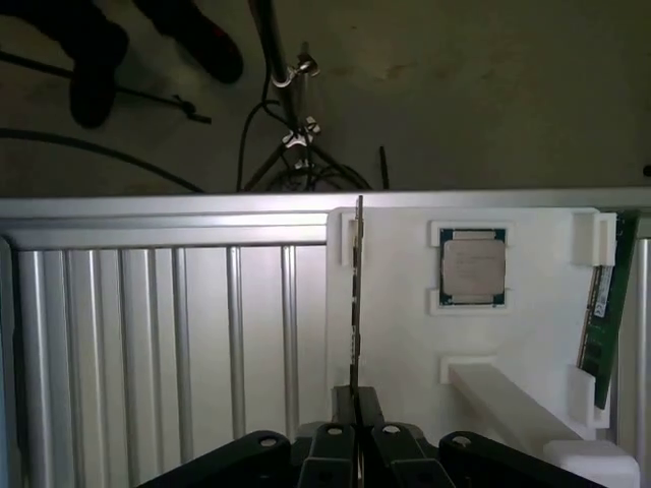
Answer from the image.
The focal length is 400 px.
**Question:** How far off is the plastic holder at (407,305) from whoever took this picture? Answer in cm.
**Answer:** 27.8 cm

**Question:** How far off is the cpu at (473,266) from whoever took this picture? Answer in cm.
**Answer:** 26.6 cm

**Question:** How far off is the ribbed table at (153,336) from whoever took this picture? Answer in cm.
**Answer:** 28.7 cm

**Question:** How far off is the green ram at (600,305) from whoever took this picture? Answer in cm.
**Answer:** 27.0 cm

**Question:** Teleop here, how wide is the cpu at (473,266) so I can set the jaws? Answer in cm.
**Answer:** 4.4 cm

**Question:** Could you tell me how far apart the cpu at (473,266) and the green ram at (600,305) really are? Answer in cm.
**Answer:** 9.3 cm

